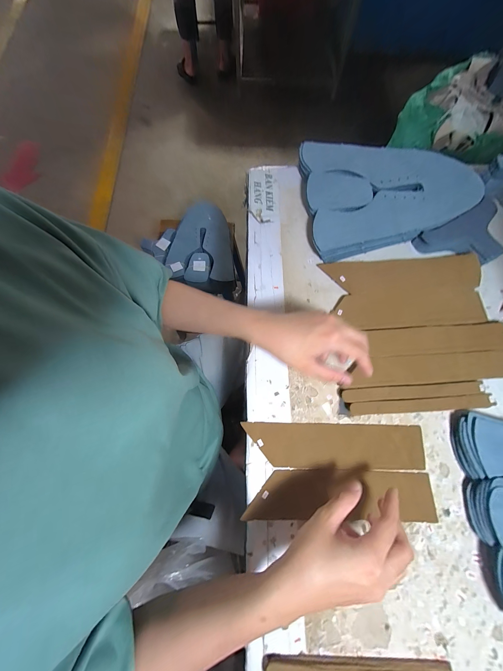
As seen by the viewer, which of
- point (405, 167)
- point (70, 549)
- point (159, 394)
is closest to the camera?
point (70, 549)

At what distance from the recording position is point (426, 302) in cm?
35.3

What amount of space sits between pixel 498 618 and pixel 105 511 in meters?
0.440

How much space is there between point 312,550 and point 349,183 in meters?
0.499

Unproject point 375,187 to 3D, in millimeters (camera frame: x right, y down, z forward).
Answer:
(208, -250, 396)

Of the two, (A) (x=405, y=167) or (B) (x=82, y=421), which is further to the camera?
(A) (x=405, y=167)

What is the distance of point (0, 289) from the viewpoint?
0.449ft

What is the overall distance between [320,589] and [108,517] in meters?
0.183

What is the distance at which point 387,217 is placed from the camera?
1.241 ft

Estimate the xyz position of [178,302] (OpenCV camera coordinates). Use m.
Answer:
(-0.106, -0.047, 0.340)

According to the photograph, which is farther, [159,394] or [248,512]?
[248,512]

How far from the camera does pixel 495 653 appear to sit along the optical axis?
0.256 meters

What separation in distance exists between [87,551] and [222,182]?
179.7 centimetres

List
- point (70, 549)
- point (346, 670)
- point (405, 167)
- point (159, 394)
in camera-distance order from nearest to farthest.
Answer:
1. point (70, 549)
2. point (159, 394)
3. point (346, 670)
4. point (405, 167)

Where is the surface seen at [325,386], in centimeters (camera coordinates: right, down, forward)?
(10.6, 7.2, 33.4)

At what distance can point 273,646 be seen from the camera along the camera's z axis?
25.7 cm

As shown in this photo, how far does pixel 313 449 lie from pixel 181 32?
107.38 inches

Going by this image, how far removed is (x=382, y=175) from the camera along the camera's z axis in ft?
1.303

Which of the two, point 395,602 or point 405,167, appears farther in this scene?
point 405,167

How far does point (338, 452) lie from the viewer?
1.008ft

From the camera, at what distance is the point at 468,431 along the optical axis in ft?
0.980

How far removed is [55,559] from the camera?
138 millimetres

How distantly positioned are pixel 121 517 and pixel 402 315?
15.67 inches
